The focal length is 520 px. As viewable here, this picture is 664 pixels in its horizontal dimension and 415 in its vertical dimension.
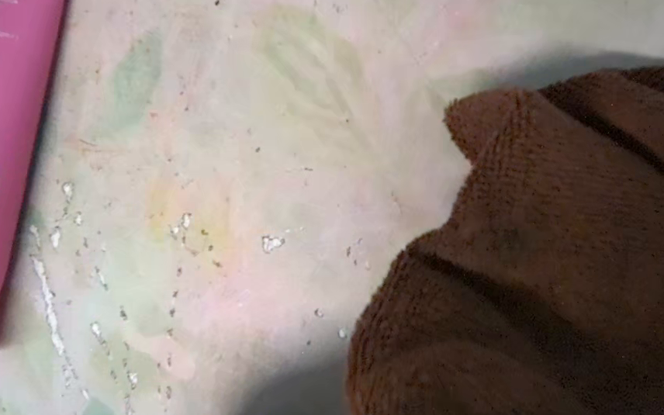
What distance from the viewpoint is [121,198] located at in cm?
17.7

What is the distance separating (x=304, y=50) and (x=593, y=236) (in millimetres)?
92

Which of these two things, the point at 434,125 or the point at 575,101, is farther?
the point at 434,125

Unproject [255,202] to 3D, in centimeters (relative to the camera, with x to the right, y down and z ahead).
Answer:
(-2.2, -0.1, 15.7)

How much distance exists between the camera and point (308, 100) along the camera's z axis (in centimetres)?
15.0

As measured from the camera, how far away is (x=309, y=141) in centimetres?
15.0

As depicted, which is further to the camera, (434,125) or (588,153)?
(434,125)

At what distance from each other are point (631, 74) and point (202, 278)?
129 millimetres

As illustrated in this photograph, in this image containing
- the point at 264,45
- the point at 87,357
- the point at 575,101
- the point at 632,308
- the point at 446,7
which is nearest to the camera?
the point at 632,308

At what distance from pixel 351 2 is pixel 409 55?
0.88 inches

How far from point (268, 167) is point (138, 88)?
5.3 cm

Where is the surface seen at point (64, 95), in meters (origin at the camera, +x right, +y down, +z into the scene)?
(-0.090, -0.036, 0.185)

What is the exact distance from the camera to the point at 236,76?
159 mm

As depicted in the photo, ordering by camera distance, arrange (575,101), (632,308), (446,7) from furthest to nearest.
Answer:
(446,7) → (575,101) → (632,308)

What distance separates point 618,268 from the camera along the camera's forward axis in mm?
91

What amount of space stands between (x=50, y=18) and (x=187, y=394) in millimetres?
122

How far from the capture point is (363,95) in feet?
0.47

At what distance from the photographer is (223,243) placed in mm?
162

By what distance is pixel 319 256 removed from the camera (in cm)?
15.0

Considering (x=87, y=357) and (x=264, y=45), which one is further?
(x=87, y=357)

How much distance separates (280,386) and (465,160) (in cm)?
8.1

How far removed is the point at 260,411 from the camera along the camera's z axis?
0.16 m

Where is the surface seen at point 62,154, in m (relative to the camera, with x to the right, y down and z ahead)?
(-0.090, -0.017, 0.186)
